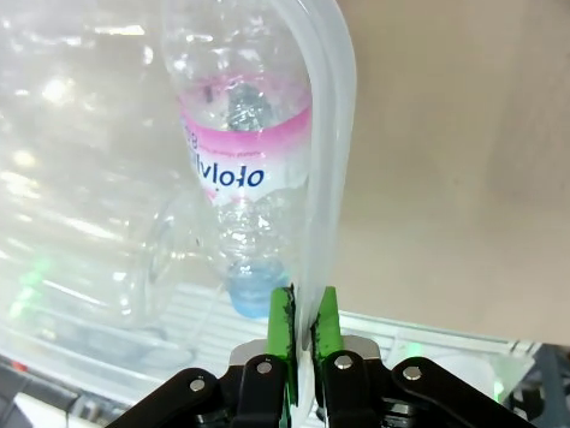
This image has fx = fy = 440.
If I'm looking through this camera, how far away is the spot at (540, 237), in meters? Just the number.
0.316
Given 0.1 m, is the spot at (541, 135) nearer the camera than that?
no
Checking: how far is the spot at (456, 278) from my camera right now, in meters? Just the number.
0.357
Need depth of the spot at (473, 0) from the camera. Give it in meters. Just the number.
0.229
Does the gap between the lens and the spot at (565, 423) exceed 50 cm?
yes
